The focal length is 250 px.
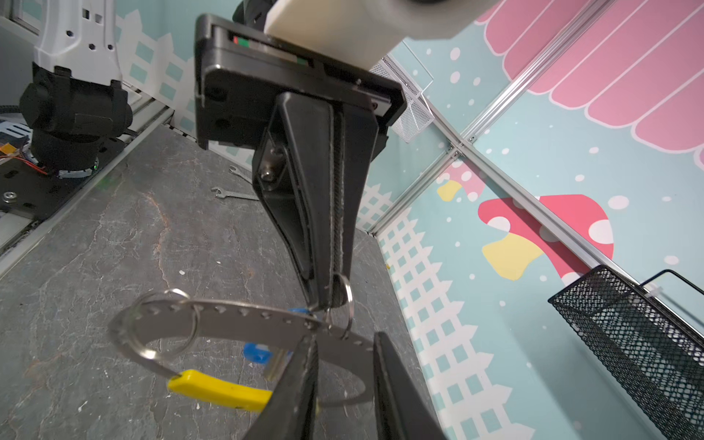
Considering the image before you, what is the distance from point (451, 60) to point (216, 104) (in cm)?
74.6

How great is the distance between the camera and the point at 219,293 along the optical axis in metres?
0.395

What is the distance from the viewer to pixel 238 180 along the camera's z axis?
24.10 inches

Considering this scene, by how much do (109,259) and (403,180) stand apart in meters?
0.772

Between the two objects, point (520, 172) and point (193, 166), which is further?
point (520, 172)

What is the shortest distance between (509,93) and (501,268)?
1.598 feet

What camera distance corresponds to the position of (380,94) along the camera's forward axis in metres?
0.135

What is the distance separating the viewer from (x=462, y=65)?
2.240 ft

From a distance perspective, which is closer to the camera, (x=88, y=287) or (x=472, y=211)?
(x=88, y=287)

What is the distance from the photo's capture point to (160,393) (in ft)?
0.904

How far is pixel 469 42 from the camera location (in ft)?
2.139

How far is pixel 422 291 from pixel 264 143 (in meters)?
0.705

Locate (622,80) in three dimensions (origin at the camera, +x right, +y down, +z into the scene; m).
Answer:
(0.618, -0.272, 0.549)

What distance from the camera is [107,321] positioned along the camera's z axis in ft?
0.939

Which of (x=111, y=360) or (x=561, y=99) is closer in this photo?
(x=111, y=360)

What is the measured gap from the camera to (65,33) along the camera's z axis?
267mm

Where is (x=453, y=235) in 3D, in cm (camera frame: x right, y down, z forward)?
(31.3, 6.9, 72.0)
